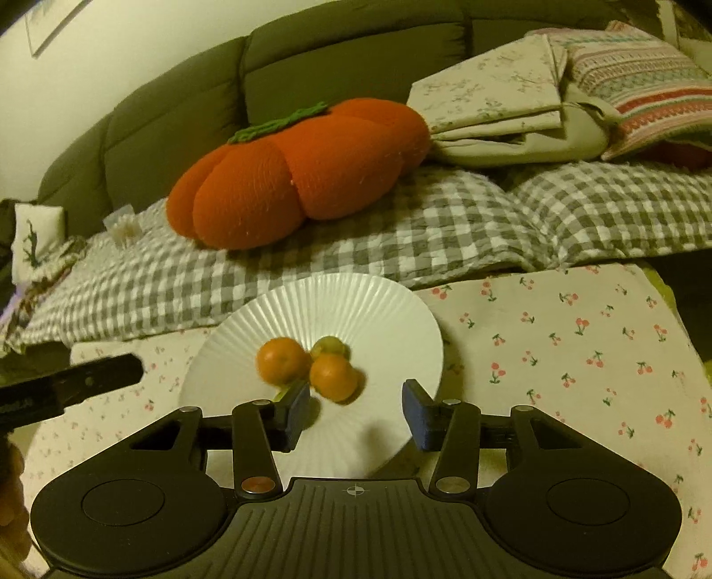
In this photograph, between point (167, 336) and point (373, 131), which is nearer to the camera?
point (373, 131)

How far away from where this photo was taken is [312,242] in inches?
14.12

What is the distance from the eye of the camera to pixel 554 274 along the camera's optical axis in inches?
10.45

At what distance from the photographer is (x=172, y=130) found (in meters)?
0.744

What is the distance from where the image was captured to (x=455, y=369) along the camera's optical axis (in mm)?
247

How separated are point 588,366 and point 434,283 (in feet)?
0.512

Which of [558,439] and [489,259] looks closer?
[558,439]

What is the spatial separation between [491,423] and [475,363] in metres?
0.168

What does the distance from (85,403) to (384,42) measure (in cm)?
89.8

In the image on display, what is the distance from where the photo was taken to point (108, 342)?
1.340 ft

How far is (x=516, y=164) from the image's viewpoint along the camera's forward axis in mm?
436

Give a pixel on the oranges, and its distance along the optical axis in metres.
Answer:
[285, 360], 0.254 metres

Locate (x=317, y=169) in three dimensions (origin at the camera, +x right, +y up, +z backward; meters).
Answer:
(-0.039, 0.134, -0.302)

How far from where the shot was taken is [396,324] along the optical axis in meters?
0.259

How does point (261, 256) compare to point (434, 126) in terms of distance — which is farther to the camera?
point (434, 126)

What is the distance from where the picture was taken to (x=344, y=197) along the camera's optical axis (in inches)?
12.46

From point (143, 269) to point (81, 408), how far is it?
221mm

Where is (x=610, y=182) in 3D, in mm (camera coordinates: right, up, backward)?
(311, 154, -300)
